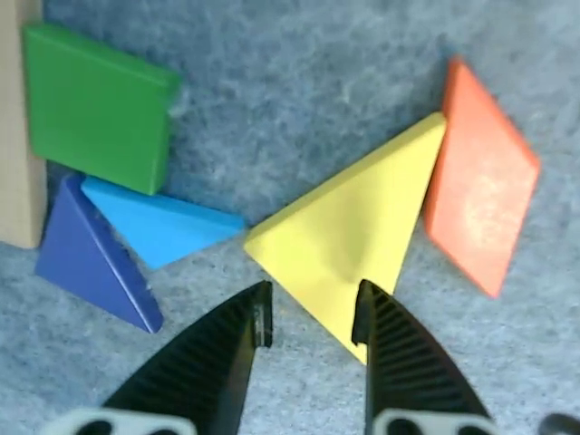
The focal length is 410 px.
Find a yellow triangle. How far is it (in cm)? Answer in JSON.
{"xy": [345, 233], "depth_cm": 12.4}
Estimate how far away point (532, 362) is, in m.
0.157
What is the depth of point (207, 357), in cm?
9.1
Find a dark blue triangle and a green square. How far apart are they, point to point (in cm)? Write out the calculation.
Dark blue triangle: pixel (82, 258), depth ≈ 13.9 cm
Green square: pixel (100, 101), depth ≈ 10.6 cm
Difference across the image ≈ 4.9 cm
Depth difference = 13.9 - 10.6 = 3.3 cm
Total distance = sqrt(difference across the image^2 + depth difference^2) = sqrt(4.9^2 + 3.3^2) = 5.9 cm
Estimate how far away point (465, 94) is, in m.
0.098
